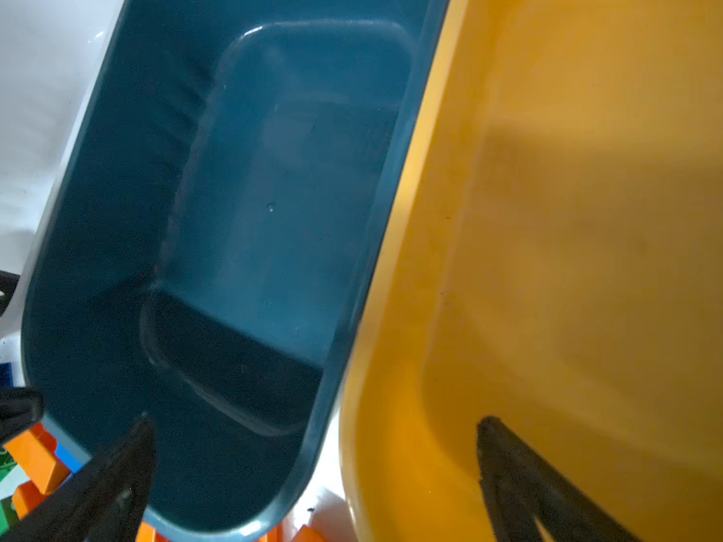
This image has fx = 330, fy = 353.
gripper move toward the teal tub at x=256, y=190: Left by 0.034 m, up by 0.029 m, forward by 0.127 m.
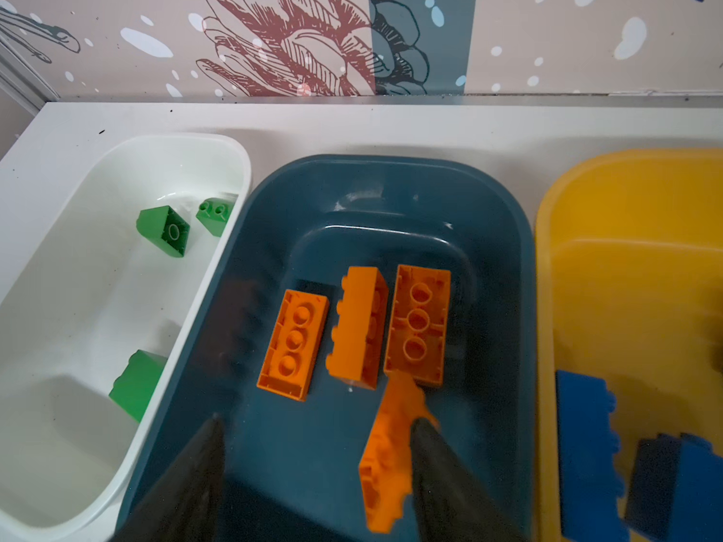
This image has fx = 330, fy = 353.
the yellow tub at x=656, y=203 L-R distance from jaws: Right by 0.186 m.
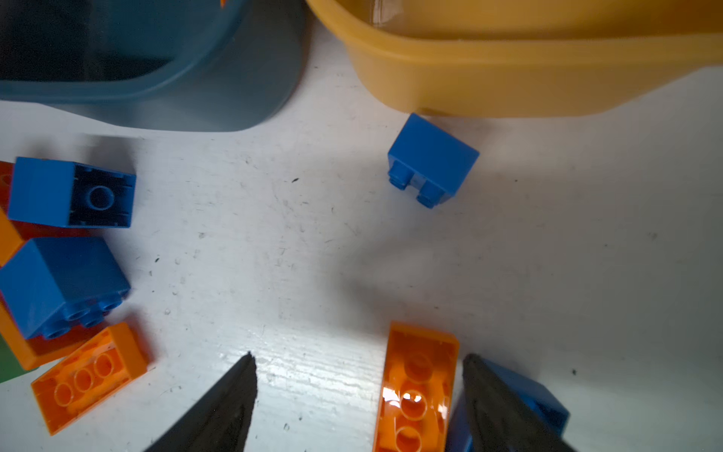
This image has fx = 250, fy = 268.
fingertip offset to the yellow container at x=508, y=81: Right by 0.048 m, up by 0.088 m, forward by 0.028 m.
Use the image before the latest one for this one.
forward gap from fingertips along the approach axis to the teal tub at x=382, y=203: 0.153 m.
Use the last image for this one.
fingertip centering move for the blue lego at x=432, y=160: Right by 0.030 m, up by 0.062 m.
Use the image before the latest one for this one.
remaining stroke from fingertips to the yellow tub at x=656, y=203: 0.103 m.
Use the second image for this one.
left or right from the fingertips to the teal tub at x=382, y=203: Right.
